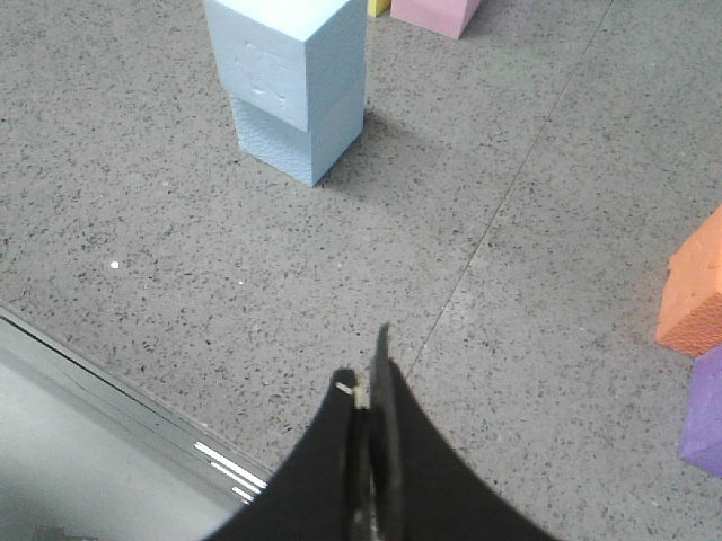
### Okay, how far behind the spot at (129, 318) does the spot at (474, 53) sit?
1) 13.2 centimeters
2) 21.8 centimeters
1

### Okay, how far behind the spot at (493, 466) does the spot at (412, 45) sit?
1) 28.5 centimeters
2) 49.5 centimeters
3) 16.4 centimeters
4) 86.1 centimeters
3

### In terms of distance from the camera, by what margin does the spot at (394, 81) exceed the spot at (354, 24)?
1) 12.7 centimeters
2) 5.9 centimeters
1

